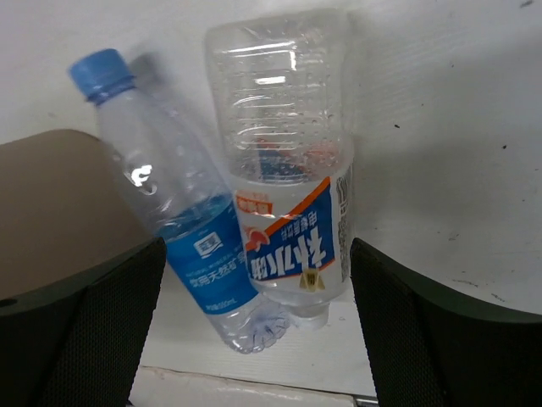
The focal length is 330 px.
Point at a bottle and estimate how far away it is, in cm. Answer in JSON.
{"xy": [175, 191], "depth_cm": 21.1}
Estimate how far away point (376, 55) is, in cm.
17.3
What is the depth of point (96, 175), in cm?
24.4
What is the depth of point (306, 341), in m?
0.316
